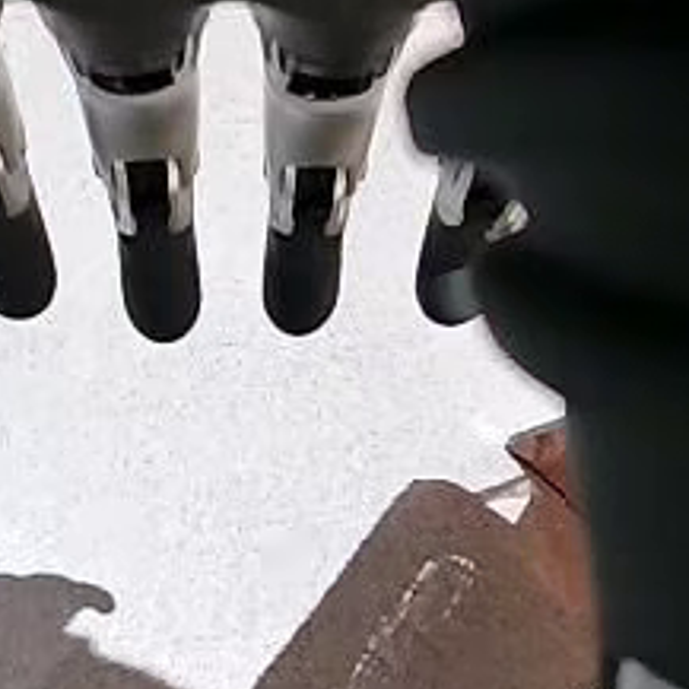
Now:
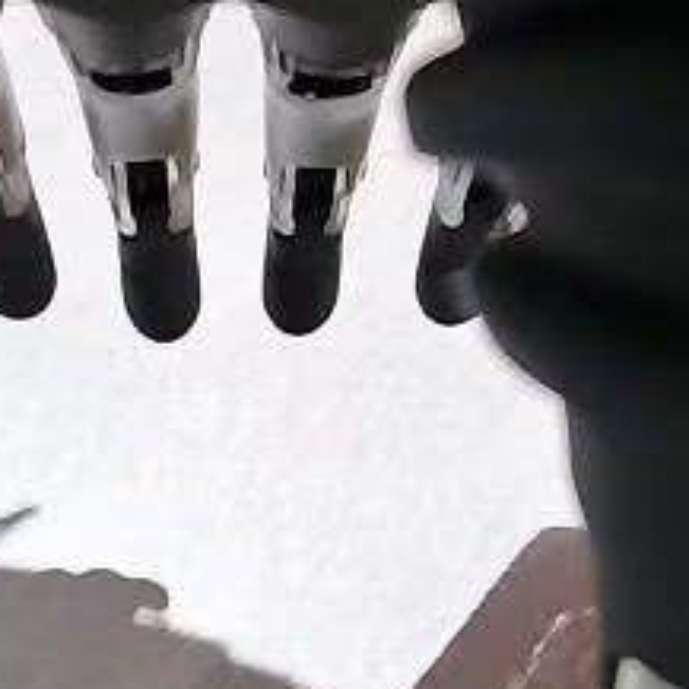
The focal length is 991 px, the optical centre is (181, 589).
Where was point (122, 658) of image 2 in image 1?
out of view
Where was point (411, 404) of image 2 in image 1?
[277, 362]
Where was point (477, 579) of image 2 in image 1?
[345, 529]
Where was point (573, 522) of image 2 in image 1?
[435, 472]
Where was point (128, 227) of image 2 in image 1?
on the gripper
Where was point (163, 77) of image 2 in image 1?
on the gripper
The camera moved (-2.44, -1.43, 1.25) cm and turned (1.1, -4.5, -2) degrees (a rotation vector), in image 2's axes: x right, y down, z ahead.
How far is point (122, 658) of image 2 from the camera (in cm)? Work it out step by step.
Match in image 1: out of view, so can't triangulate
Depth by eye ≈ 50.9 cm
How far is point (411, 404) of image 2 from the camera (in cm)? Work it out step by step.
Match in image 1: (277, 362)
Lens distortion: small
Corrected for the turn = (277, 362) rotated by (-1.1, 4.5, 2) degrees = (363, 384)
Disparity in x = 363 - 411 = -48 px
Pixels from centre = 363 - 181 = 182 px
Depth = (focal length * move right - pixels from centre * move ahead) / disparity = (991 * (-2.44) - 182 * 1.25) / (-48) = (-2418.04 - 227.5) / (-48) = -2645.54 / (-48) = 55.1 cm
